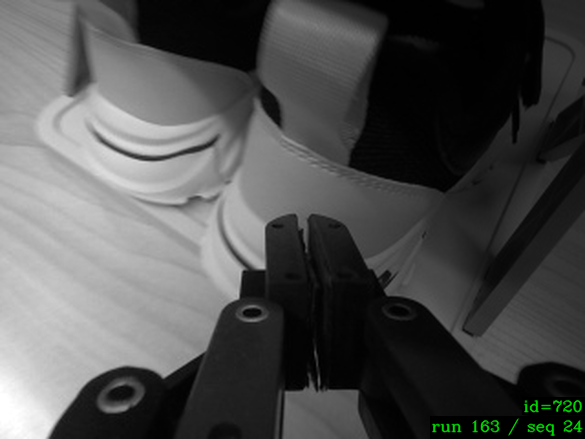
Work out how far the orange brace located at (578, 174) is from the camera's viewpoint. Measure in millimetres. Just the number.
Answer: 138
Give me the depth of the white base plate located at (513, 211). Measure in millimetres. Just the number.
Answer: 198
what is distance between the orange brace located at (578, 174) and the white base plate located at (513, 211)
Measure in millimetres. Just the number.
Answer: 62
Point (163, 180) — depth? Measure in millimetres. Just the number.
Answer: 170
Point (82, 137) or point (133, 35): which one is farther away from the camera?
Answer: point (82, 137)
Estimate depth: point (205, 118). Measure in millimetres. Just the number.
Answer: 164
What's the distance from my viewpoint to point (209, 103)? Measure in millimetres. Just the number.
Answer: 160
